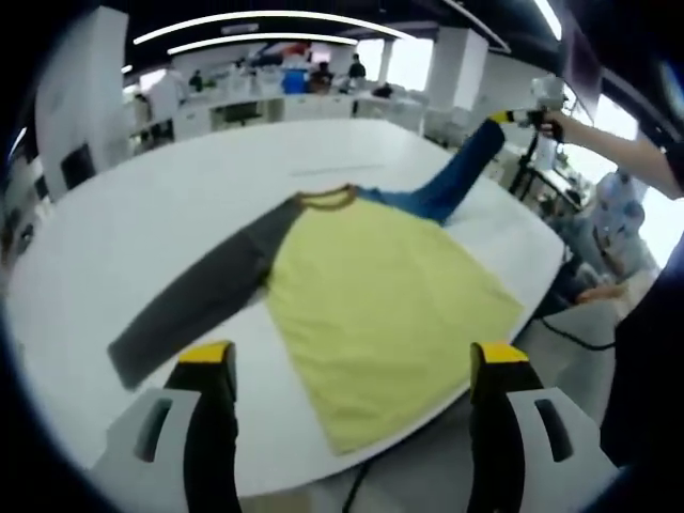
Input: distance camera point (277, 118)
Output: About 7.2 feet.
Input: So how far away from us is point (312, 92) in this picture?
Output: About 6.7 feet.
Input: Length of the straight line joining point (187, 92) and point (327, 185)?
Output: About 14.4 feet.
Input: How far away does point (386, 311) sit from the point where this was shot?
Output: About 1.0 feet.
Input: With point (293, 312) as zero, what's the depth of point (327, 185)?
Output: About 0.8 feet.
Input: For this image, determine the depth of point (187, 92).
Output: About 8.2 feet.
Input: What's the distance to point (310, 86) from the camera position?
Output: About 6.5 feet.
